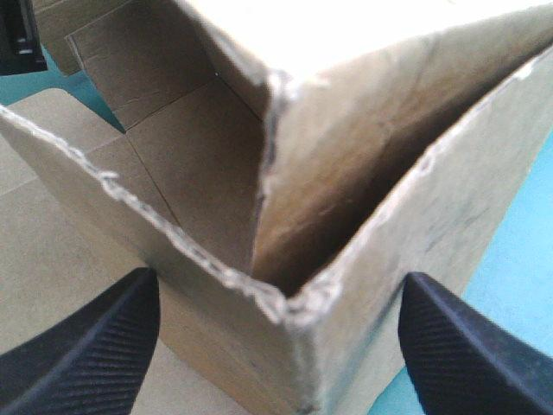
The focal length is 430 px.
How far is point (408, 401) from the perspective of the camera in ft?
0.731

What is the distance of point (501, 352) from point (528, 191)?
0.251 m

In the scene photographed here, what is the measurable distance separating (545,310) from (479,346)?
0.664 feet

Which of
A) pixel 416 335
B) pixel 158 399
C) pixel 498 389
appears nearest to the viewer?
pixel 498 389

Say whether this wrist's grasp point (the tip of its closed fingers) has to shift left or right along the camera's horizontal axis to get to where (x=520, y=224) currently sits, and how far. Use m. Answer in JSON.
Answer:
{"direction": "right", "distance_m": 0.157}

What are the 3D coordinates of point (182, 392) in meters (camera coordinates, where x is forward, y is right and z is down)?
(0.236, -0.051, 0.113)

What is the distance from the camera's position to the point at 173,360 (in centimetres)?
24.7

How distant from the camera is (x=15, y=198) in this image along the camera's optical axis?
341 millimetres

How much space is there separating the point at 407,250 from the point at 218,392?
0.174 meters

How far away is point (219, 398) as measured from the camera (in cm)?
23.2

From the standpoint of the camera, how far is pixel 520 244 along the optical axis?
271 millimetres

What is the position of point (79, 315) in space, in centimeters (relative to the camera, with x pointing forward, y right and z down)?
(9.1, -4.1, 2.7)

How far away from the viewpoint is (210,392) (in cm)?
23.4

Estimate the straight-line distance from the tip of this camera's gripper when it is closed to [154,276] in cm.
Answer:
3.6

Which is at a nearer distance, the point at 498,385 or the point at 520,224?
the point at 498,385

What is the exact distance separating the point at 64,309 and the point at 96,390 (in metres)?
0.222

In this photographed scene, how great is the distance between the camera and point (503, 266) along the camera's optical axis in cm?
26.3

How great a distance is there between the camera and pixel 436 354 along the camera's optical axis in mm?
98

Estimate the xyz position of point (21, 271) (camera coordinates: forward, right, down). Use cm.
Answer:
(29.9, -17.7, 5.9)

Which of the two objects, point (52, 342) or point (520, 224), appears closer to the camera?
point (52, 342)

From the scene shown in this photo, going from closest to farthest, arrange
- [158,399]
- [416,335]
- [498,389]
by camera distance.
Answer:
[498,389] → [416,335] → [158,399]

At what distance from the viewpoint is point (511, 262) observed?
26.4 centimetres

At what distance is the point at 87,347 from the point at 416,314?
3.00 inches

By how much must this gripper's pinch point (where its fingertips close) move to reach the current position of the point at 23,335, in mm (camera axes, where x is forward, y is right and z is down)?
(147, -159, 61)

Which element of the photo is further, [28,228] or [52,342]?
[28,228]

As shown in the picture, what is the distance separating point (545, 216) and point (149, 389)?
0.872 feet

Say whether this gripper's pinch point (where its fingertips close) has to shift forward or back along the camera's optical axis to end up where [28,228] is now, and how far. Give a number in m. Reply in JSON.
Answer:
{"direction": "forward", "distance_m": 0.200}
